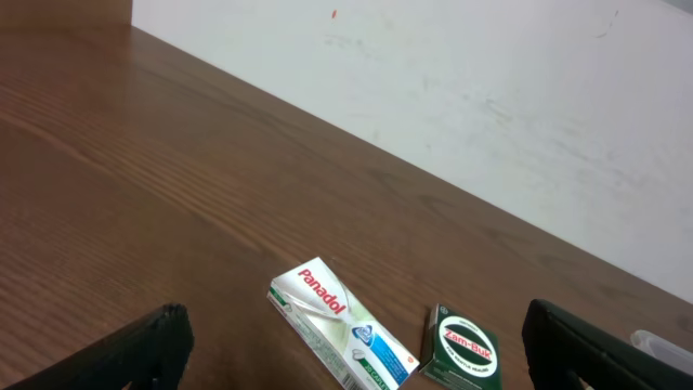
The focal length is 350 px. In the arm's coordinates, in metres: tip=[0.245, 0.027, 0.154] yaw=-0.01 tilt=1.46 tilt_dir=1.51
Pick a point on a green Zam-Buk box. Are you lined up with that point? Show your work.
Green Zam-Buk box: pixel (463, 352)
Where the gripper would land if lowered vertically: below the picture
Gap right in the picture ≈ 0.163 m
Gap up in the picture ≈ 0.111 m
Picture right, in the arm's axes = (cos(yaw), sin(yaw)) = (cos(-0.01), sin(-0.01)) = (1.000, -0.010)
Picture up, in the arm's axes = (-sin(yaw), cos(yaw)) = (0.010, 1.000)
Move = gap right × picture right + gap up × picture up = 0.163 × (1.000, -0.010) + 0.111 × (0.010, 1.000) = (0.164, 0.109) m
New position = tip + move = (0.245, 0.027) + (0.164, 0.109) = (0.409, 0.136) m
Length of the move = √(0.164² + 0.109²) = 0.197 m
Lined up (within 0.02 m)? 0.197 ≥ 0.02, so no
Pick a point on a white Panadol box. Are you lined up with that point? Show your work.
White Panadol box: pixel (341, 336)
Where the gripper would land if lowered vertically: below the picture
Gap right in the picture ≈ 0.052 m
Gap up in the picture ≈ 0.096 m
Picture right, in the arm's axes = (cos(yaw), sin(yaw)) = (cos(-0.01), sin(-0.01)) = (1.000, -0.010)
Picture up, in the arm's axes = (-sin(yaw), cos(yaw)) = (0.010, 1.000)
Move = gap right × picture right + gap up × picture up = 0.052 × (1.000, -0.010) + 0.096 × (0.010, 1.000) = (0.053, 0.095) m
New position = tip + move = (0.245, 0.027) + (0.053, 0.095) = (0.298, 0.122) m
Length of the move = √(0.053² + 0.095²) = 0.109 m
Lined up (within 0.02 m)? 0.109 ≥ 0.02, so no
